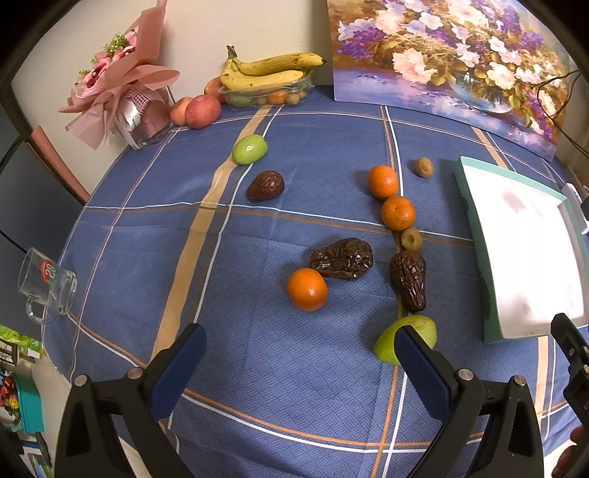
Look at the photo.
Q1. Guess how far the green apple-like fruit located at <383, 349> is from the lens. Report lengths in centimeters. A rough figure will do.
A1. 15 cm

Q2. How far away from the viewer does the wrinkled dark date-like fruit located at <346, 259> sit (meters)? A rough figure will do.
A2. 0.18 m

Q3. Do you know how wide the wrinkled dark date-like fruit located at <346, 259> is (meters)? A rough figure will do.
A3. 0.03 m

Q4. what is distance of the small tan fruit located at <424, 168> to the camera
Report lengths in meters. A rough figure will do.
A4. 0.23 m

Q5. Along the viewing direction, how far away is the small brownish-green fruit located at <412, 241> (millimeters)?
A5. 194 mm

